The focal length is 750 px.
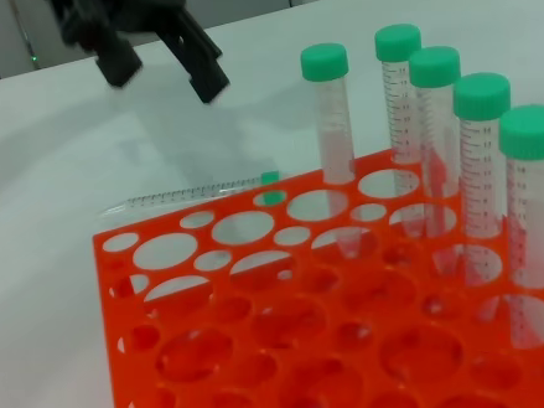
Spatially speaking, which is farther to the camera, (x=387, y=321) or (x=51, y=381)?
(x=51, y=381)

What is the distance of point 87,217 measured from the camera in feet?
1.632

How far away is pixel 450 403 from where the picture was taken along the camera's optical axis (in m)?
0.265

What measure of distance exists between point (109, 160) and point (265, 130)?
118 mm

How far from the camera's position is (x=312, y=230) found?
0.367 meters

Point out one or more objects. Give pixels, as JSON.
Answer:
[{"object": "test tube", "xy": [187, 197]}]

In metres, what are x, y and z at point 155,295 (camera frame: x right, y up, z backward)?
(-0.056, -0.044, -0.370)

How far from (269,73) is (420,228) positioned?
327mm

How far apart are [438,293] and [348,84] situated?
1.080 feet

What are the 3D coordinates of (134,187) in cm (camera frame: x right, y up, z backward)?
(-9.4, 1.1, -52.1)

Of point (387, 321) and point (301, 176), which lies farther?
point (301, 176)

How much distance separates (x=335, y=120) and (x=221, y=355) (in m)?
0.130

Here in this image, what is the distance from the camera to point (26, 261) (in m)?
0.465

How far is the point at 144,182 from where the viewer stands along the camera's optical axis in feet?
1.724

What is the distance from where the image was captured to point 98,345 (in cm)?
39.0

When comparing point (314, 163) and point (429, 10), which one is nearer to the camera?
point (314, 163)

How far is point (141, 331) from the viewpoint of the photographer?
32.7 cm

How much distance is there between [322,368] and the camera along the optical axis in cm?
29.8
